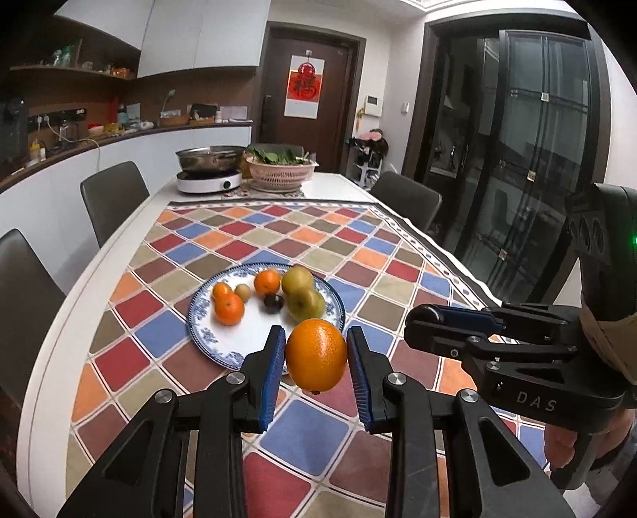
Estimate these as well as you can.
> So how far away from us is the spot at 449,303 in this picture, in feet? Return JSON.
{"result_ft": 1.3}
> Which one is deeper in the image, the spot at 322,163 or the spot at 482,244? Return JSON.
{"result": "spot at 322,163"}
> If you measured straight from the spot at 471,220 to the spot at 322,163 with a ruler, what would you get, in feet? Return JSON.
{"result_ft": 5.3}
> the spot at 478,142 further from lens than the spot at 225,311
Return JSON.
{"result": true}
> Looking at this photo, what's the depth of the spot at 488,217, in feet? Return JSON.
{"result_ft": 4.0}
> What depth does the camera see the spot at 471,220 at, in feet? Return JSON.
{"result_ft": 4.4}
